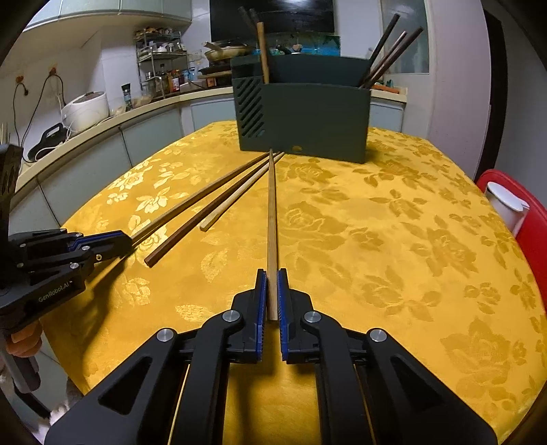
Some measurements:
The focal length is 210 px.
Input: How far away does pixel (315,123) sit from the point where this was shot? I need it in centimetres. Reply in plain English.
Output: Looks like 27.3 cm.
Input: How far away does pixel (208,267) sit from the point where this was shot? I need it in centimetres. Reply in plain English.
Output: Looks like 14.9 cm.
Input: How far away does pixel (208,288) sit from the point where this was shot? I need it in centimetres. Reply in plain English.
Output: Looks like 13.4 cm.
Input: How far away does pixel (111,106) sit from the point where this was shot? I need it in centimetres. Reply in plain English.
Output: Looks like 81.9 cm.
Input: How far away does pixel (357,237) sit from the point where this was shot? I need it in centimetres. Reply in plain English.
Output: Looks like 16.7 cm.
